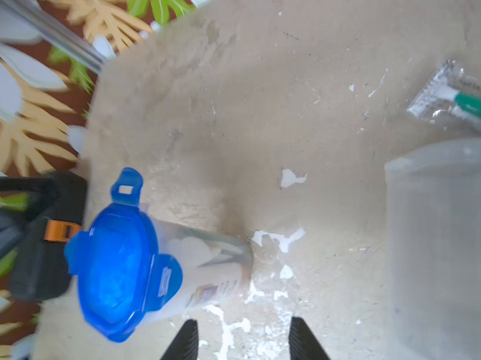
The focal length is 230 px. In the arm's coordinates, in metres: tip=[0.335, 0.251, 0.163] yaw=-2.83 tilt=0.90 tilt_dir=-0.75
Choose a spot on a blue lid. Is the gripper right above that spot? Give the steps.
Blue lid: pixel (128, 277)
Spot straight below the gripper: (326, 300)
Gap right in the image ≈ -0.088 m
Gap up in the image ≈ 0.020 m
Image right, in the arm's axes = (cos(yaw), sin(yaw)) = (cos(-2.83), sin(-2.83)) = (-0.952, -0.307)
Image up, in the arm's axes = (-sin(yaw), cos(yaw)) = (0.307, -0.952)
Move = gap right · image right + gap up · image up = -0.088 · (-0.952, -0.307) + 0.020 · (0.307, -0.952) = (0.090, 0.008) m
Target = tip + move = (0.335, 0.251) + (0.090, 0.008) = (0.425, 0.259) m
Length of the move = √(0.090² + 0.008²) = 0.090 m
Lined up (within 0.02 m)? 0.090 ≥ 0.02, so no
